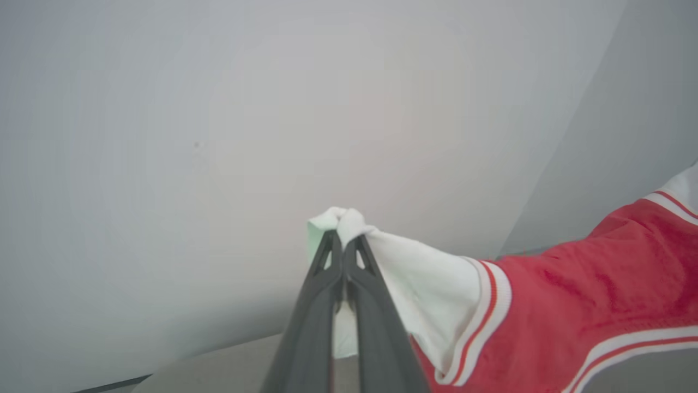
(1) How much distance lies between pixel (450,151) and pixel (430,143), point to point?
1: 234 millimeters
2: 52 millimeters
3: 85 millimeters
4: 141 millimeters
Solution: 2
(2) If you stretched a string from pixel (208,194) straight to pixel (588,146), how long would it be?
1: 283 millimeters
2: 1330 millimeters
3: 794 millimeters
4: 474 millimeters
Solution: 3
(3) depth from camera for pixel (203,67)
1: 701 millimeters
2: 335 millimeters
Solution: 2
